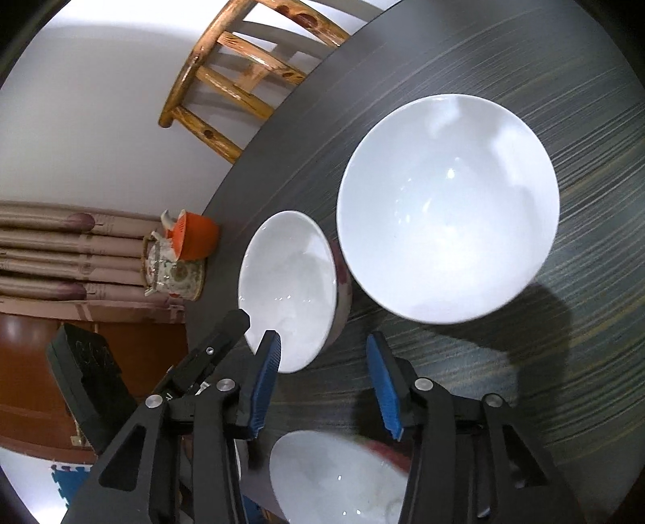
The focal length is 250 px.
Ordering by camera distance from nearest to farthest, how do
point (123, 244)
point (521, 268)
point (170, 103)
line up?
point (521, 268) < point (170, 103) < point (123, 244)

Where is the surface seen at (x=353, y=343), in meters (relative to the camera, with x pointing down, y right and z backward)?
(0.053, 0.025, -0.184)

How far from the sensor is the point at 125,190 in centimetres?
58.9

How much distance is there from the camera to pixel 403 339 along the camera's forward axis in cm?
15.5

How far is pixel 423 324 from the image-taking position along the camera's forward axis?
0.146 m

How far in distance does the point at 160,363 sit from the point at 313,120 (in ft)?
3.411

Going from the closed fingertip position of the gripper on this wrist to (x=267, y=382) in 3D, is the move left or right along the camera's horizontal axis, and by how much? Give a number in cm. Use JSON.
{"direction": "left", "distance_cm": 2.2}

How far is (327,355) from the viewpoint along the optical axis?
203mm

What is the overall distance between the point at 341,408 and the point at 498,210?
7.20 inches

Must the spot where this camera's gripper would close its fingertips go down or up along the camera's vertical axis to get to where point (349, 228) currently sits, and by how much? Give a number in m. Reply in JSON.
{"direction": "up", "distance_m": 0.061}

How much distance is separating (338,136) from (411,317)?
7.51 inches

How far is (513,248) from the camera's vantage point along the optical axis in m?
0.081

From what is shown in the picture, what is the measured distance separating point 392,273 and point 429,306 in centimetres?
2.8

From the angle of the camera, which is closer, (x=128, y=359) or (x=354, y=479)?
(x=354, y=479)

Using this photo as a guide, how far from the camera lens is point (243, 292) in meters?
0.207

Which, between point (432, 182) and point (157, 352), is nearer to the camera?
point (432, 182)

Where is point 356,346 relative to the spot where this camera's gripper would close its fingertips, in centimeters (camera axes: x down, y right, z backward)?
(1.9, 2.5, -5.3)

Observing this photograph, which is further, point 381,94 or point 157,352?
point 157,352

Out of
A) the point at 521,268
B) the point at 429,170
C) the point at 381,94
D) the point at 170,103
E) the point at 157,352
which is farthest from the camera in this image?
the point at 157,352

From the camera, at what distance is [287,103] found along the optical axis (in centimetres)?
29.0

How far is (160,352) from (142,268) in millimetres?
576

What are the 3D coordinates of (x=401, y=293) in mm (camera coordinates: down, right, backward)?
(9, 38, -112)

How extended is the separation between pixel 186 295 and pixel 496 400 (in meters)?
0.495

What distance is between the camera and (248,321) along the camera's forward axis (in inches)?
6.83

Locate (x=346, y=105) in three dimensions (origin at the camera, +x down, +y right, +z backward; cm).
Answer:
(-17.0, 2.6, -20.9)

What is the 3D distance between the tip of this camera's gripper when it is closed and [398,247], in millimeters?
65

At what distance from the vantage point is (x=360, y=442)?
0.104 m
